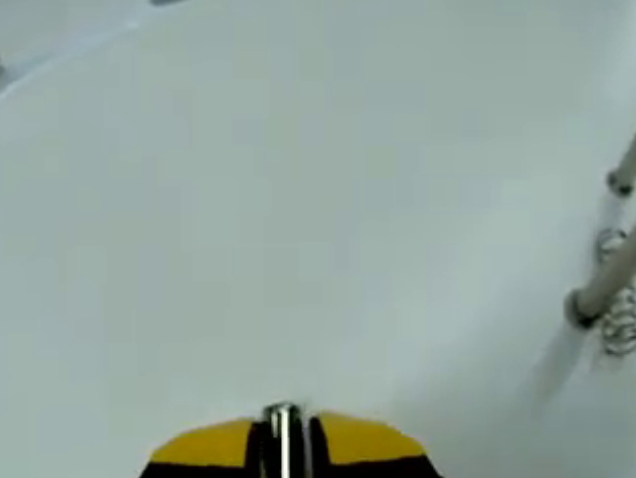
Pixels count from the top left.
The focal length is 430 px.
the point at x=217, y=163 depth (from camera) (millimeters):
189
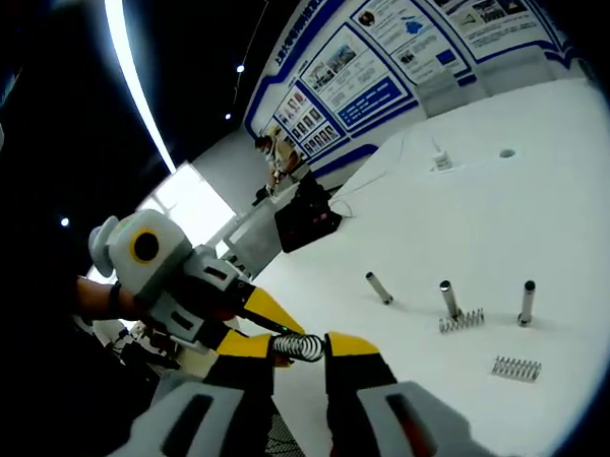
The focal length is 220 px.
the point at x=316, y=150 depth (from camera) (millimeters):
3514
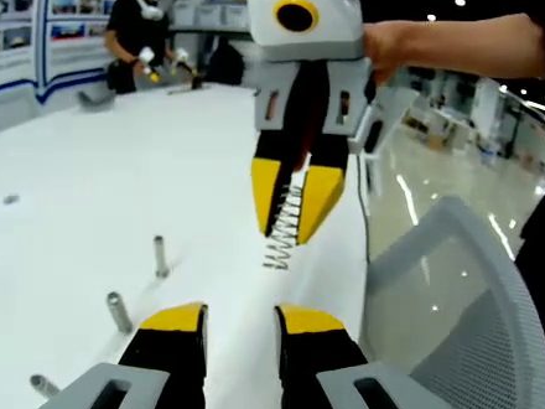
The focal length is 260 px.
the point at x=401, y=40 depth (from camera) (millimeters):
204
